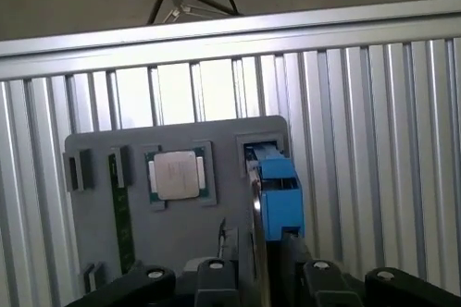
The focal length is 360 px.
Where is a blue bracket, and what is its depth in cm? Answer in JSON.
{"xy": [281, 200], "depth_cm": 18.4}
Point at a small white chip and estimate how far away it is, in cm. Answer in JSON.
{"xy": [177, 175], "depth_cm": 32.1}
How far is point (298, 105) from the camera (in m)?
0.340
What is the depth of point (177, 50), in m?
0.337
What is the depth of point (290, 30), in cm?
33.7
